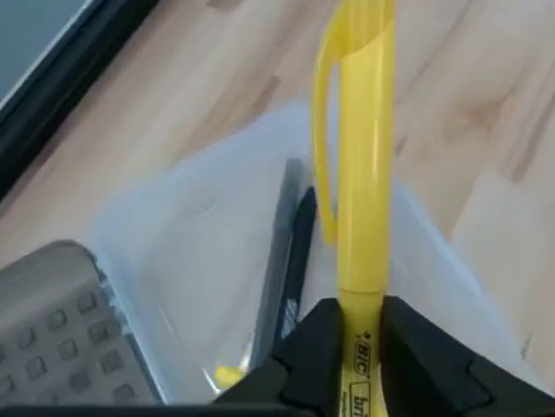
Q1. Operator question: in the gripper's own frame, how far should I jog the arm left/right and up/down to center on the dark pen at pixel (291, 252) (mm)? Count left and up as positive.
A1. (+25, -22)

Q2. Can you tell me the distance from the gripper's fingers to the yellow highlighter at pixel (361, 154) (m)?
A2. 0.04

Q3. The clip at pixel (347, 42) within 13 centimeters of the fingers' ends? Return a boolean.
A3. true

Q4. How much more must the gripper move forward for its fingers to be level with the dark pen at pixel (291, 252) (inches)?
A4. 4

